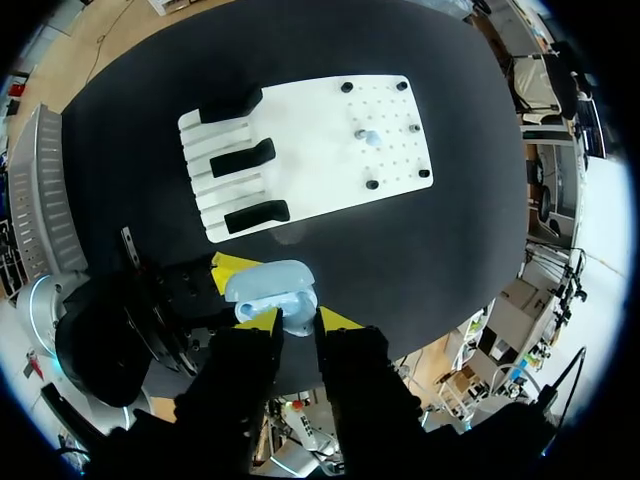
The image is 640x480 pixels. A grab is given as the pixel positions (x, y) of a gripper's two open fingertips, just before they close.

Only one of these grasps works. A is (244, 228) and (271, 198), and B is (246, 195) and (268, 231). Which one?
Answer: B

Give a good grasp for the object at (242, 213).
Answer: [[252, 194], [263, 232]]

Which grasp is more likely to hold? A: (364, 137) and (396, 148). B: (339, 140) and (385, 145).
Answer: B

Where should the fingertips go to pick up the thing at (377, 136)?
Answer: [[342, 135], [382, 149]]

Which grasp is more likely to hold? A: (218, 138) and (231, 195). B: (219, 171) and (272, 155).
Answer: A

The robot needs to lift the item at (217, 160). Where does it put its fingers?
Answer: [[239, 140], [249, 179]]

